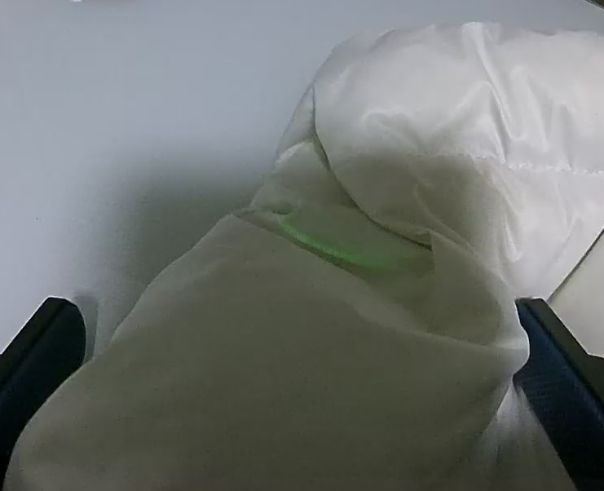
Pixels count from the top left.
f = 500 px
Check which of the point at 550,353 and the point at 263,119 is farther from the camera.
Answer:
point at 263,119
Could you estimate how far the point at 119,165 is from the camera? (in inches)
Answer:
5.0
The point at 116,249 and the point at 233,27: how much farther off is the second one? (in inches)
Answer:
1.7
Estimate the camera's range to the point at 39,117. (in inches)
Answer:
5.1
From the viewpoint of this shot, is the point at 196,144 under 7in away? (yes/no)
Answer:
yes
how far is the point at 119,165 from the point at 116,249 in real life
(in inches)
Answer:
1.0
